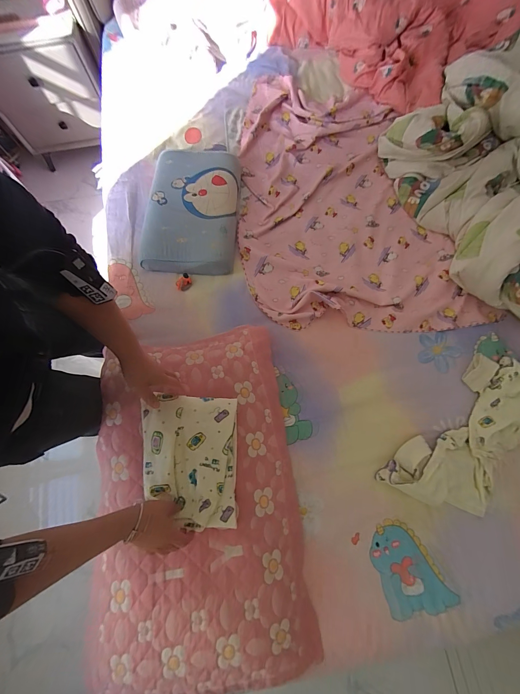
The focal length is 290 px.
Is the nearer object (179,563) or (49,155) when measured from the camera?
(179,563)

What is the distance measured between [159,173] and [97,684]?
1.231m

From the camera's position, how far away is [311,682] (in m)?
1.074

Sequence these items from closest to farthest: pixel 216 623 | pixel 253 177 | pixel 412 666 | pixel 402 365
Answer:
1. pixel 216 623
2. pixel 402 365
3. pixel 253 177
4. pixel 412 666

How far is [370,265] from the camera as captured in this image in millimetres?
869

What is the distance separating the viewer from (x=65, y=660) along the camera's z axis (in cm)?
101.0

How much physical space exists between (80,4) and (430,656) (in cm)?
278.3

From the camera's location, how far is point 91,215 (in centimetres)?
148.5

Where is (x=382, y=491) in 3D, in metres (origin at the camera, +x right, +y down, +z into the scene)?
(0.298, 0.351, 0.704)

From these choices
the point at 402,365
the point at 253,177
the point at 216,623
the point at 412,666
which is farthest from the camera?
the point at 412,666

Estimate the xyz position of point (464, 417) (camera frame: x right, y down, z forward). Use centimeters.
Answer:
(53.1, 18.3, 75.3)

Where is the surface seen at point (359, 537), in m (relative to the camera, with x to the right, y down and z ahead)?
(0.232, 0.446, 0.680)

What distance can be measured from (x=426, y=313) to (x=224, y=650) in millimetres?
903

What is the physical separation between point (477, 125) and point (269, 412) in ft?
3.179

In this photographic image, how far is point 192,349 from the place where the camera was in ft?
2.450

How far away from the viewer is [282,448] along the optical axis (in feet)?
2.235

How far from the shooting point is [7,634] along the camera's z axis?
103.0 cm

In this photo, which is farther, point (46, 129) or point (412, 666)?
point (46, 129)

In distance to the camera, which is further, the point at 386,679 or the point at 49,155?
the point at 49,155

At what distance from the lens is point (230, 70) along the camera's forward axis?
3.765 ft

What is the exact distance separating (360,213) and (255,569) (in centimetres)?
98.8

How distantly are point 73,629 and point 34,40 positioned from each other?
2144mm

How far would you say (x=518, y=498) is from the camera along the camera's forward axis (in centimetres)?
70.4
